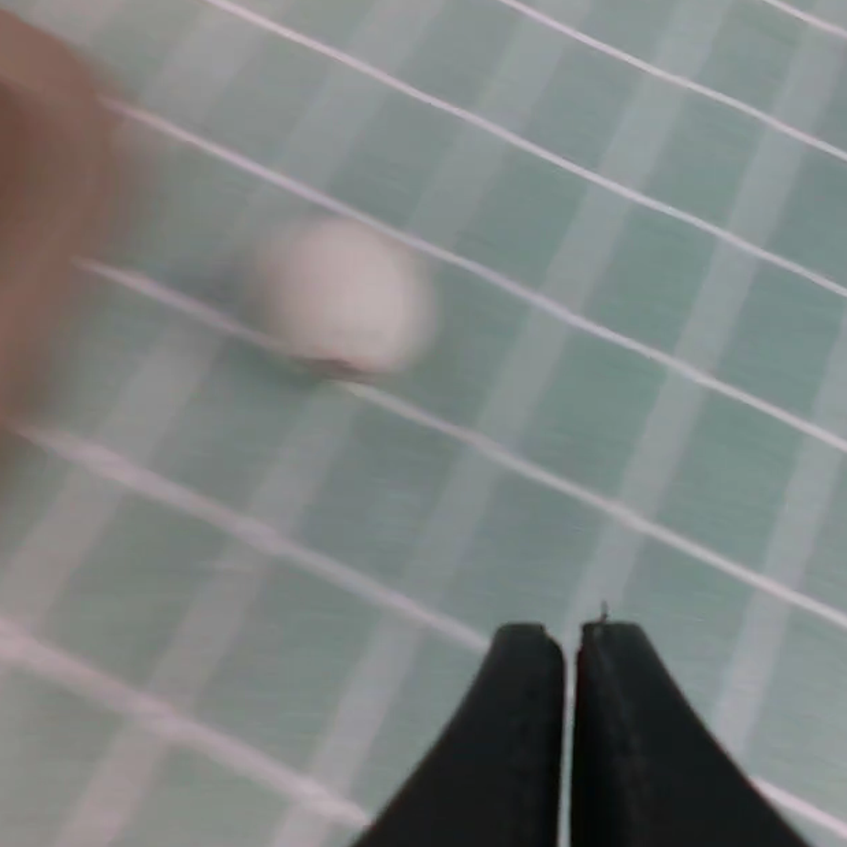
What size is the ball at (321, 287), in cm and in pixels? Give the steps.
Actual span ≈ 5.2 cm
Edge pixels: (262, 255), (427, 344)
Span in pixels = √((427 − 262)² + (344 − 255)²) = 187 px
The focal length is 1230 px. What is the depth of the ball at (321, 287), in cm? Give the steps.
Distance = focal length × actual span ÷ span in pixels = 1230 × 5.2 ÷ 187 = 34.2 cm
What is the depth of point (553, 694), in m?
0.10
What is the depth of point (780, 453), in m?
0.33
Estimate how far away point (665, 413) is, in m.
0.34
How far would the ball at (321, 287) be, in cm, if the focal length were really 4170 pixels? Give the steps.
Distance = focal length × actual span ÷ span in pixels = 4170 × 5.2 ÷ 187 = 116.0 cm
